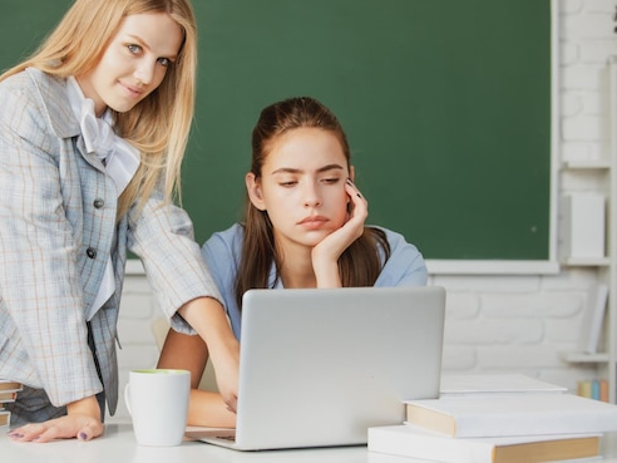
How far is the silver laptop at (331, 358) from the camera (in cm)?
283.9
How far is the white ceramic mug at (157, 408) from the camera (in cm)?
287.2
